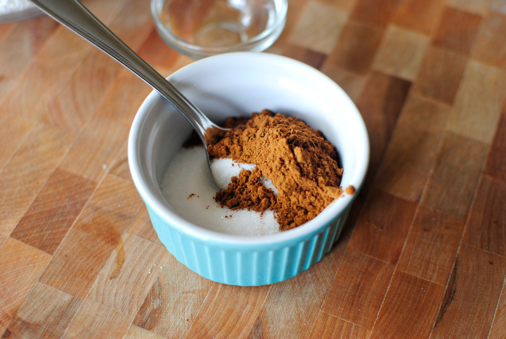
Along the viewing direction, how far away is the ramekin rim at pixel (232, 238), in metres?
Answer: ~0.214 metres
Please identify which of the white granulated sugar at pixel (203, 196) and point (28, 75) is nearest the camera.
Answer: the white granulated sugar at pixel (203, 196)
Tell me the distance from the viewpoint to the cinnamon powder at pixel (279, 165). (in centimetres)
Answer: ~22.8 centimetres
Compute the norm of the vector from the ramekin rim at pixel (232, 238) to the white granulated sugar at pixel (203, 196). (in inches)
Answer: ~1.5 inches
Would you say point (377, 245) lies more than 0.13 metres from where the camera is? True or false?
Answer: true
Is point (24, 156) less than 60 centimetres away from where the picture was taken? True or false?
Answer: true
